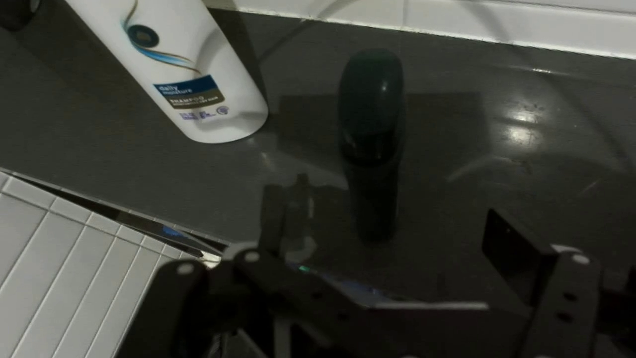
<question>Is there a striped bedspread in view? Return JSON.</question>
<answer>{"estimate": false}</answer>
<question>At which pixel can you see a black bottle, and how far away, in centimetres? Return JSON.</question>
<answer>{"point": [372, 144], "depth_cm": 12.9}</answer>
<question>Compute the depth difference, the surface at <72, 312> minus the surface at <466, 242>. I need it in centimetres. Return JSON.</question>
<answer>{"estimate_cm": 41.2}</answer>
